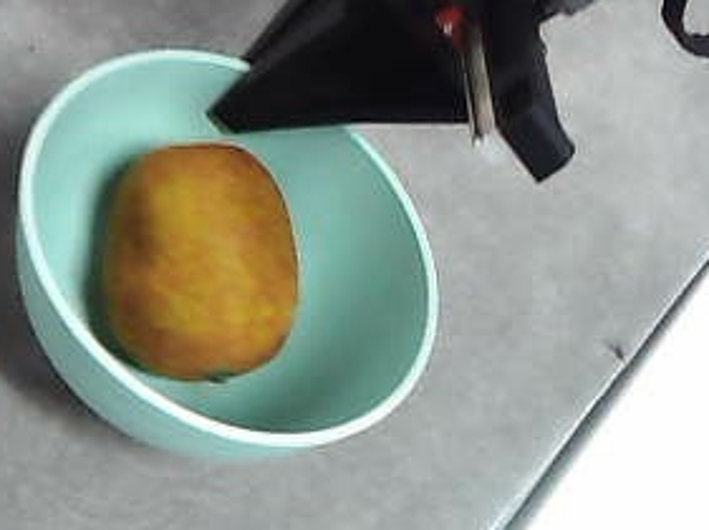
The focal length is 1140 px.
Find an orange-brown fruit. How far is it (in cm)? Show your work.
Pixel: (198, 256)
Edge pixels: (196, 142), (196, 379)
Size in the image = 379 - 142 = 237 px
True size: about 7.0 cm
Distance from the camera = focal length * true size / size in the image = 1140 * 7.0 / 237 = 33.7 cm
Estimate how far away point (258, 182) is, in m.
0.34
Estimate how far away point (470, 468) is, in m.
0.39
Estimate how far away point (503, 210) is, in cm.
44.6
